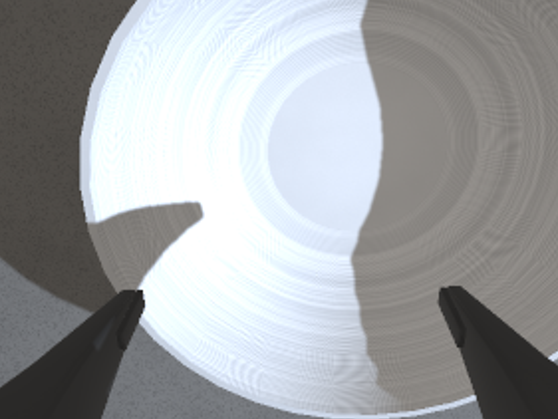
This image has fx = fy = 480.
As the crow flies, pixel column 336, row 167 to the bowl at column 382, row 138 is 2.3 cm.
The distance separating pixel column 332, row 372 and pixel column 545, row 261 is roughly 10.0 cm.
The bowl at column 382, row 138 sits 20.1 cm from the camera.
Behind pixel column 314, row 308, at a greater camera distance, sits pixel column 193, row 410, by 6.6 cm.
